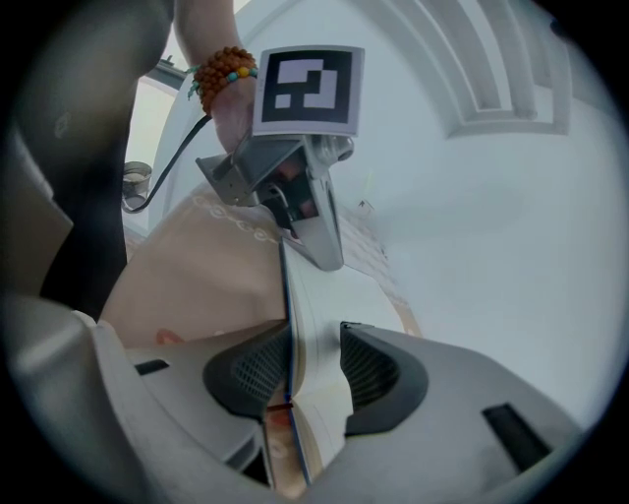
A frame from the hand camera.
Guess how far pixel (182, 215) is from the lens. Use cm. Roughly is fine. Around 10 cm.
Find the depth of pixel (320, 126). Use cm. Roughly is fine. Around 6 cm.
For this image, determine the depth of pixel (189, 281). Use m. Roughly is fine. Around 0.08 m.
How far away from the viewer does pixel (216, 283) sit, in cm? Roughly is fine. Around 9 cm.
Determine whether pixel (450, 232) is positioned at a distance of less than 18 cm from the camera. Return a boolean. False
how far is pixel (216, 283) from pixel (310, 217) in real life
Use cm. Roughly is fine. Around 8 cm.
